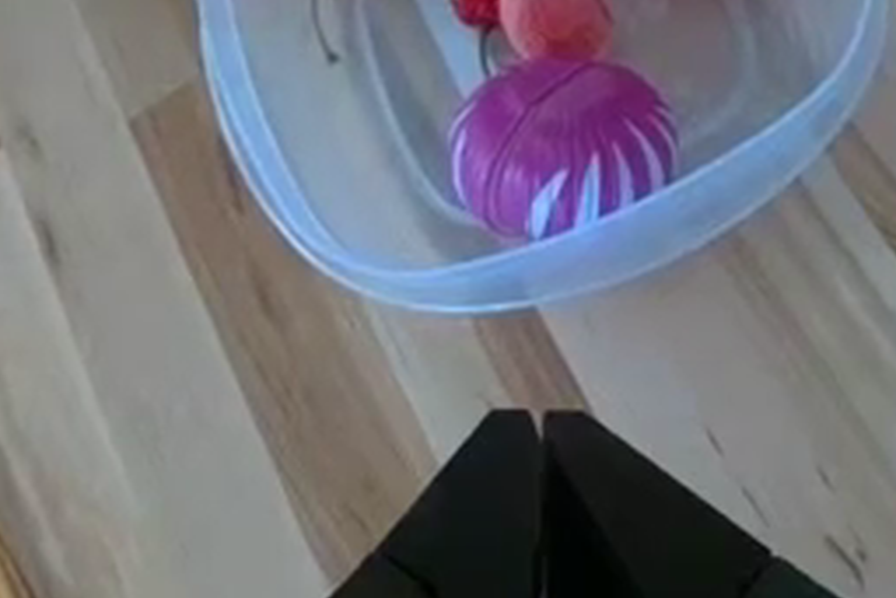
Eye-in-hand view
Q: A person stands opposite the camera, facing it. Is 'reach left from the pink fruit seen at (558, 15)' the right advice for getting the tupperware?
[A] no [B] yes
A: B
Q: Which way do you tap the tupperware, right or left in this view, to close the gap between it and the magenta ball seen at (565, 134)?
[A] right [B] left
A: B
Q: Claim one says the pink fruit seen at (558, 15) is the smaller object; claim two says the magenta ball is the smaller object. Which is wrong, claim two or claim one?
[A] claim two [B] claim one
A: A
